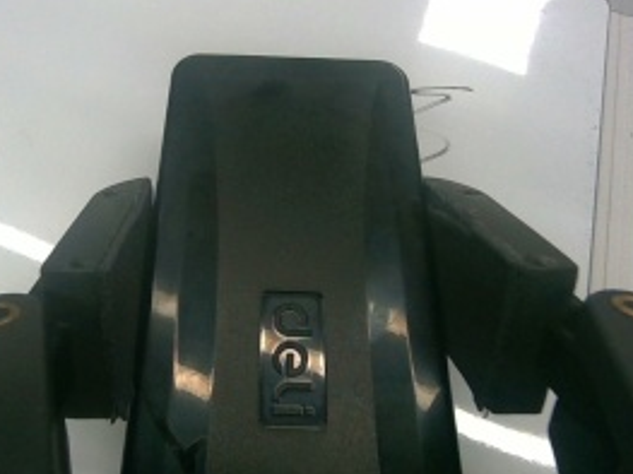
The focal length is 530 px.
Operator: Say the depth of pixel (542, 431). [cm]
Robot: 11.4 cm
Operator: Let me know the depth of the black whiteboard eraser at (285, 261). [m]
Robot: 0.084 m
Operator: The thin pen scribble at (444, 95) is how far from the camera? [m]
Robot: 0.150 m
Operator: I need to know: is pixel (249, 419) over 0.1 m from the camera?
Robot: no
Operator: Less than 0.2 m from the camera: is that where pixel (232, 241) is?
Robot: yes
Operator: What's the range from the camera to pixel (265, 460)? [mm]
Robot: 70 mm
